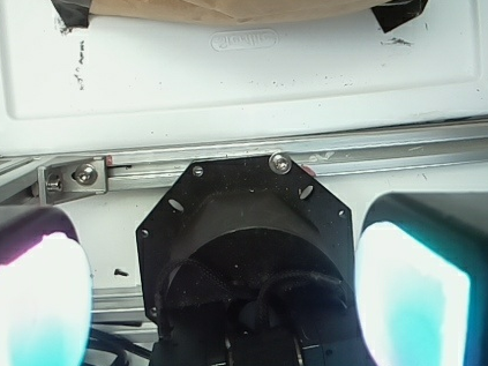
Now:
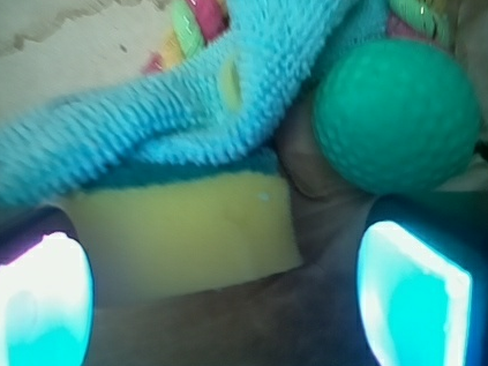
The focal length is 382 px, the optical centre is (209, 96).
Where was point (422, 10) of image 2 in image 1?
out of view
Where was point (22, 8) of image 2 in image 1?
out of view
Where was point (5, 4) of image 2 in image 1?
out of view
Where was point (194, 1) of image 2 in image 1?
out of view
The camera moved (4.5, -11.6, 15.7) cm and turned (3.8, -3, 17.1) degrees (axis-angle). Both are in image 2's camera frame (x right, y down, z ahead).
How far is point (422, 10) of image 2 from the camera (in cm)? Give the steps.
Match in image 1: out of view, so can't triangulate
Depth ≈ 10.3 cm
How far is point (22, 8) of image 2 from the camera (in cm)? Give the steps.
Match in image 1: out of view, so can't triangulate
Depth ≈ 13.2 cm
